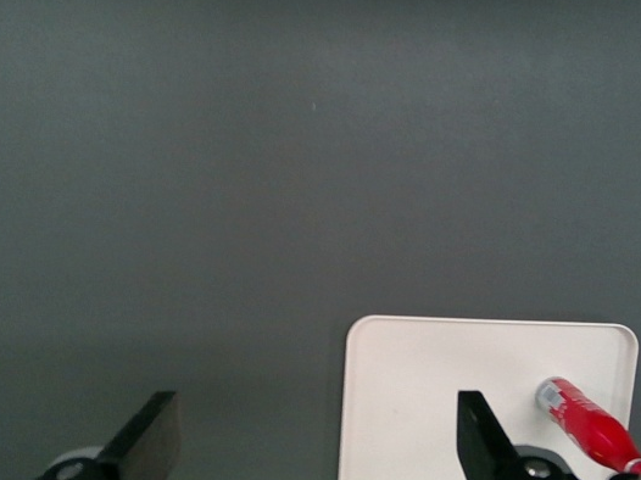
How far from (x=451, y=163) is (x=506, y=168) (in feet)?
0.228

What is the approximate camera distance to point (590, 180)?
57.0 centimetres

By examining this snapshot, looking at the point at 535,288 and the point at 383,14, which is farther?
the point at 535,288

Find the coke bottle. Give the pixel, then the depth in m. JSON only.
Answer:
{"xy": [584, 419], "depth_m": 0.496}

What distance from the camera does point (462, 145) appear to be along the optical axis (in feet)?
1.836

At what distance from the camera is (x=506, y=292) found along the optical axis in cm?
58.3

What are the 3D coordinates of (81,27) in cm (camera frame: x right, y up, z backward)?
(-26.6, 23.7, -53.1)

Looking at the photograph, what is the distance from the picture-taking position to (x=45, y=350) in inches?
22.44

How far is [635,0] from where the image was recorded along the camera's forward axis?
0.547 metres

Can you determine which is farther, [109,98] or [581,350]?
[581,350]

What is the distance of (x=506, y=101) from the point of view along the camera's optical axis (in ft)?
1.823

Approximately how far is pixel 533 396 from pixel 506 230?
0.732 feet

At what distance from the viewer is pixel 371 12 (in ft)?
1.771

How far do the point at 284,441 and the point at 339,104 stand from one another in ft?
1.385

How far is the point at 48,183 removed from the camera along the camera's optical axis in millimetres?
548

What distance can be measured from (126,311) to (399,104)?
40.7cm

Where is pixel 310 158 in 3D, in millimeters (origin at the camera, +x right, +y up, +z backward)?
(-12, 96, -556)

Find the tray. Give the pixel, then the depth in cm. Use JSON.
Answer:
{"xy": [436, 396], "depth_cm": 59.4}
